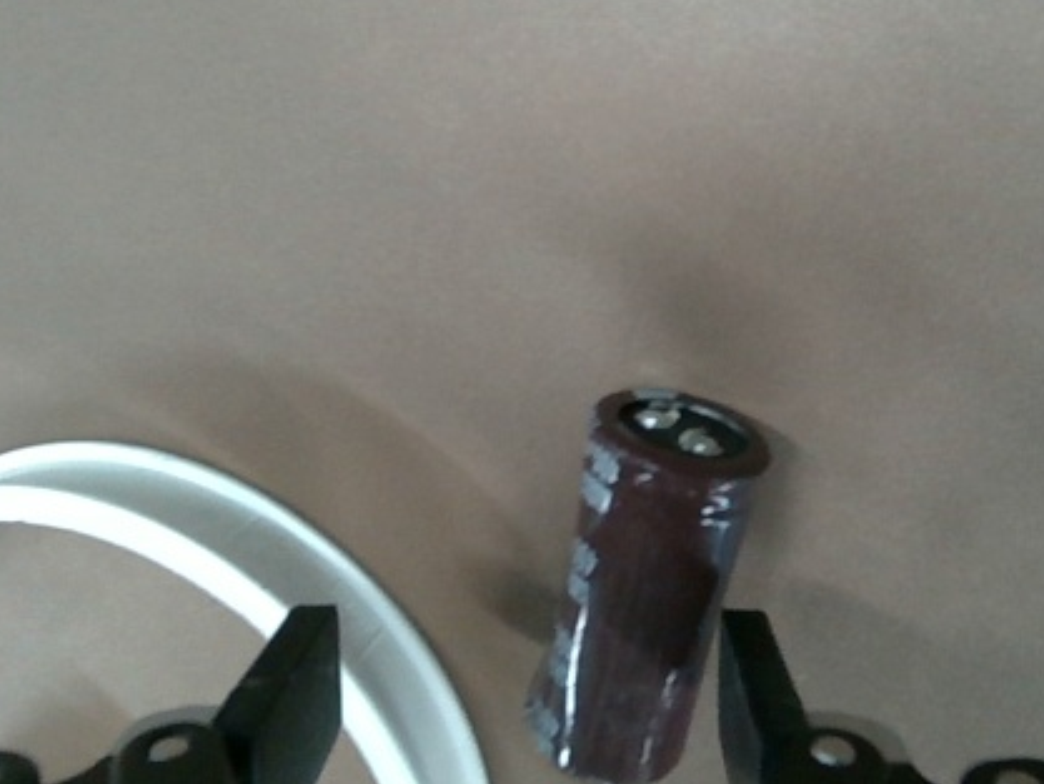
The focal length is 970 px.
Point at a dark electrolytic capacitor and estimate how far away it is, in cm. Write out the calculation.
Position in the image: (674, 459)
Endpoints: (583, 778), (692, 398)
Apparent span = √((692 - 583)² + (778 - 398)²) = 395 px
True span ≈ 6.6 cm
Depth = focal length · true span / apparent span = 970 · 6.6 / 395 = 16.2 cm
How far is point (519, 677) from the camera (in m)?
0.194
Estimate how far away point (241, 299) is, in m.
0.187
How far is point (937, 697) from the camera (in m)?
0.172
